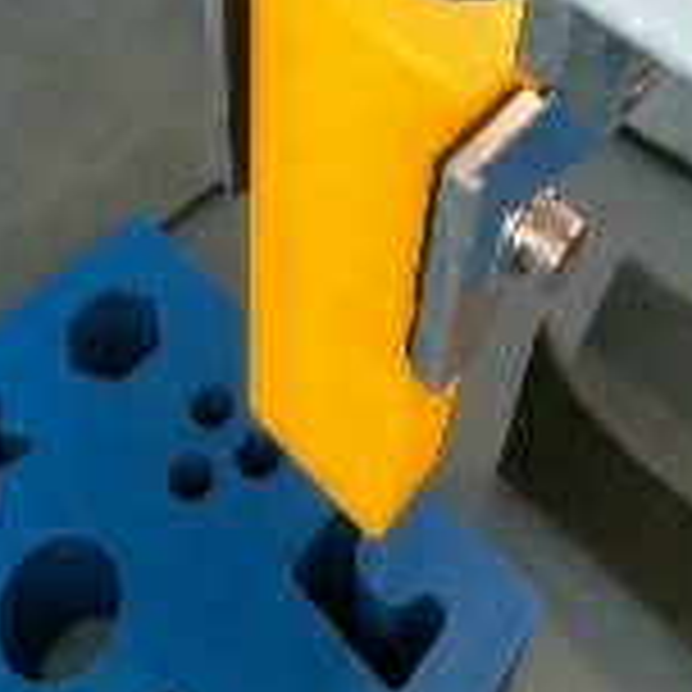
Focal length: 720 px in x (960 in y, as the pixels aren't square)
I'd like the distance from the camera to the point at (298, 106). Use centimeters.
13.6 cm.
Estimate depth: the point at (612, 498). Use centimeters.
29.8 cm.
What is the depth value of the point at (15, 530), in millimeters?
251 mm.
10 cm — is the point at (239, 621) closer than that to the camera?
No.
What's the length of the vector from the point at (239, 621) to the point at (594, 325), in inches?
8.9 in.
